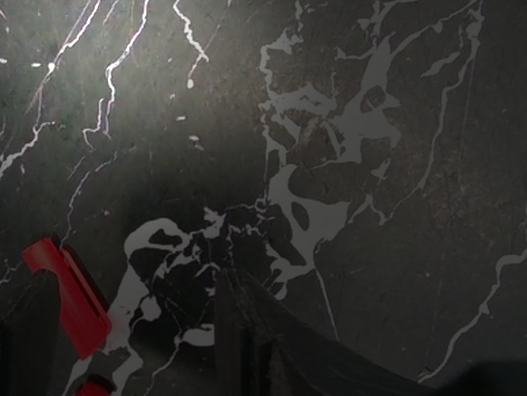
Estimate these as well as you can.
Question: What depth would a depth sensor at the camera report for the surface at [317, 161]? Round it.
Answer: 19 centimeters

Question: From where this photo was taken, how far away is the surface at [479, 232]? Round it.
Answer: 20 centimeters

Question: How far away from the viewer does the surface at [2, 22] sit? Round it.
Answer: 19 centimeters

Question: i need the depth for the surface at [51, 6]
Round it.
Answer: 19 centimeters

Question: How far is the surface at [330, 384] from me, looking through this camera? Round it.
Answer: 8 centimeters

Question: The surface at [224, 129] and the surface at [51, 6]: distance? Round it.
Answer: 7 centimeters

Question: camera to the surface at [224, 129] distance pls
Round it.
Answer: 19 centimeters

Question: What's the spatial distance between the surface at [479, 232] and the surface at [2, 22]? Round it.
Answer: 17 centimeters

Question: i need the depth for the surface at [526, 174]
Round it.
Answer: 20 centimeters

